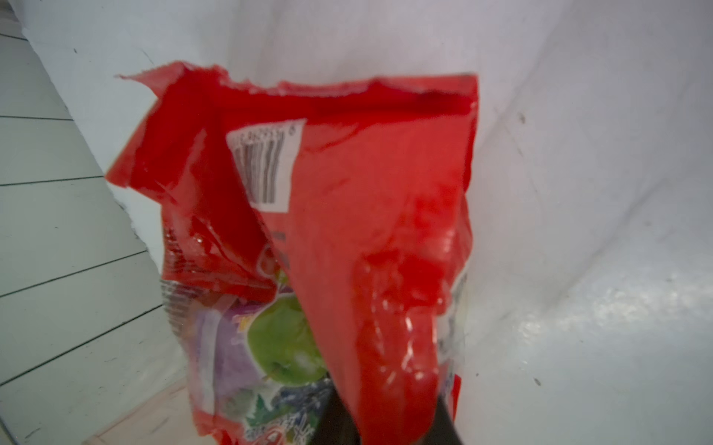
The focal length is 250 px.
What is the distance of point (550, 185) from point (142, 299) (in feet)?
1.017

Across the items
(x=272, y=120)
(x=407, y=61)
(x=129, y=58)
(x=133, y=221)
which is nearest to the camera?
(x=272, y=120)

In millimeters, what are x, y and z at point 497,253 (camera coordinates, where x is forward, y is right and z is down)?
(92, 47, 10)

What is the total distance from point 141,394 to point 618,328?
312mm

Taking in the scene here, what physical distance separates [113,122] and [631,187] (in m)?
0.275

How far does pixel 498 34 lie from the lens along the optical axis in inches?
2.91

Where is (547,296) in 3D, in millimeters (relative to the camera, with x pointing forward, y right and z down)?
(89, 63, 24)

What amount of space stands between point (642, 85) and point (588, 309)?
6.5 cm

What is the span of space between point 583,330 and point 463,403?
0.062 metres

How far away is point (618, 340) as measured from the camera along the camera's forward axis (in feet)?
0.277

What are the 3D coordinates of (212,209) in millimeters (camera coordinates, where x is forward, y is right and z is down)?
(81, -51, -4)

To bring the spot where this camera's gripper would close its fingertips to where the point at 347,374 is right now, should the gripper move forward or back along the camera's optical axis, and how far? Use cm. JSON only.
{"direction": "back", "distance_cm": 3.7}

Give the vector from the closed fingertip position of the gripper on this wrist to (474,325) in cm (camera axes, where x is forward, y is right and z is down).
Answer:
(0.9, 4.3, -1.1)

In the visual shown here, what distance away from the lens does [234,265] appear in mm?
95

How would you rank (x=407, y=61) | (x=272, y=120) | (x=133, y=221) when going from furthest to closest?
(x=133, y=221), (x=407, y=61), (x=272, y=120)

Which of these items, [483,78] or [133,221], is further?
[133,221]

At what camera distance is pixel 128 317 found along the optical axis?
21.6 cm

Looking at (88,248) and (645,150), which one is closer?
(645,150)

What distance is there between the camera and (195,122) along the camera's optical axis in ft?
0.229

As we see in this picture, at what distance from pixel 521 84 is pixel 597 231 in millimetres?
49

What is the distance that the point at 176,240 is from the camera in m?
0.093

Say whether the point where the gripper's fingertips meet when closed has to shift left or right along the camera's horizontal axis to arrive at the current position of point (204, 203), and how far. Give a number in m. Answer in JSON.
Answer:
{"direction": "left", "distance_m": 0.052}

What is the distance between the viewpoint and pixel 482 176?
0.087 m

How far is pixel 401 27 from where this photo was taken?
83mm

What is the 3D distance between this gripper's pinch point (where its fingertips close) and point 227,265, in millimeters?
65

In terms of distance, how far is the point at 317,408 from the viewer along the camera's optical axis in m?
0.090
